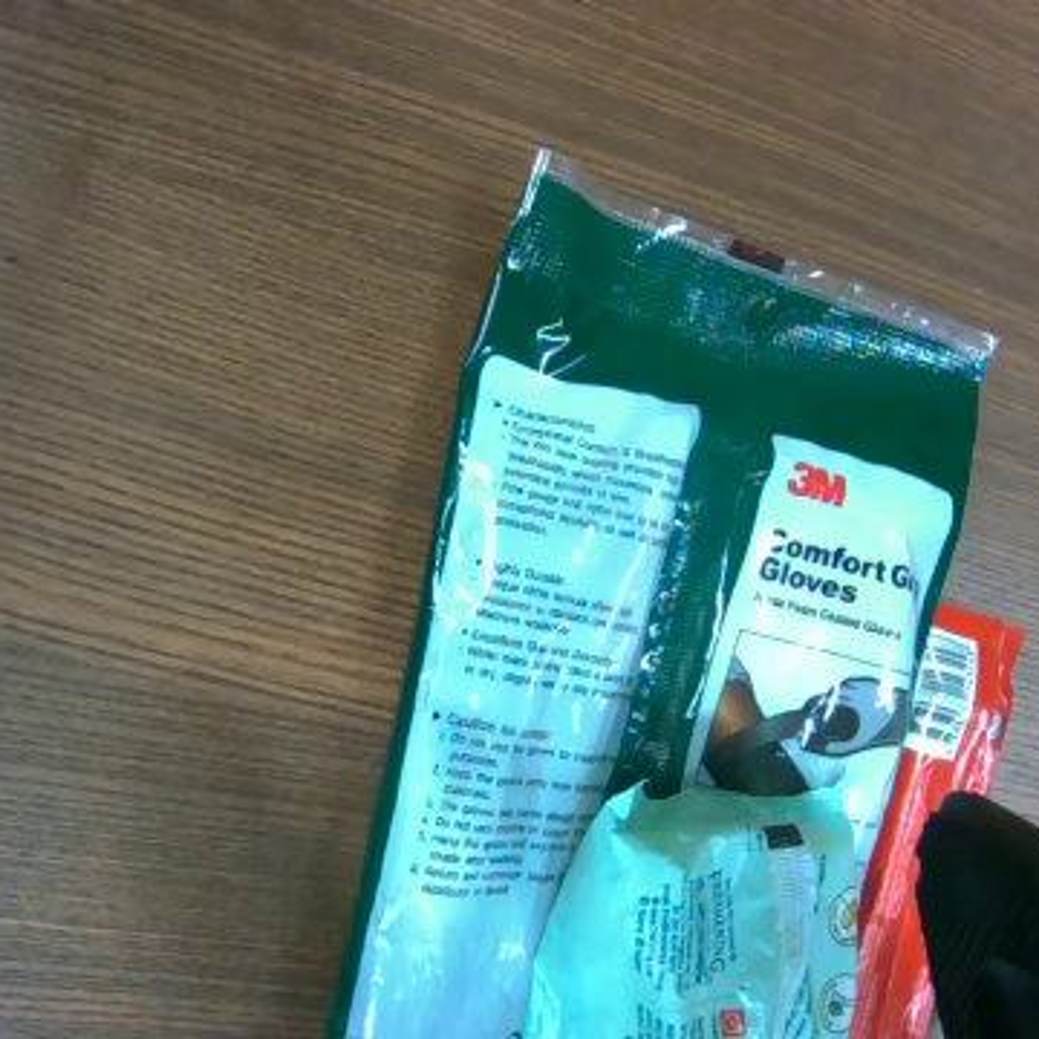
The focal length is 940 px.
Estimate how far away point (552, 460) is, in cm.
20.2
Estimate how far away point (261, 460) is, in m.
0.20
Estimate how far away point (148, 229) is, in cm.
19.3
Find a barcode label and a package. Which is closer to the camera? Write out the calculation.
Barcode label: at (948, 662), depth ≈ 23.8 cm
Package: at (717, 428), depth ≈ 21.2 cm
Comparison: 21.2 < 23.8
Closer: package
